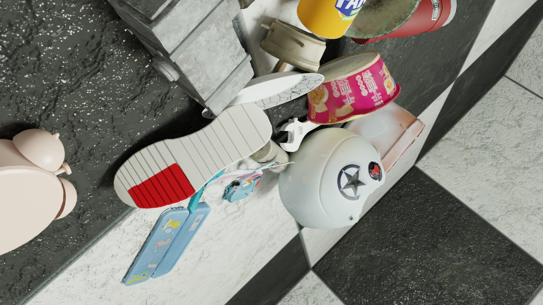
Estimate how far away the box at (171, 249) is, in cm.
79.0
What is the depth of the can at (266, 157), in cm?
80.6
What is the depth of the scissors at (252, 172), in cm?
75.5
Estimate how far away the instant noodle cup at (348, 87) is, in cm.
71.6
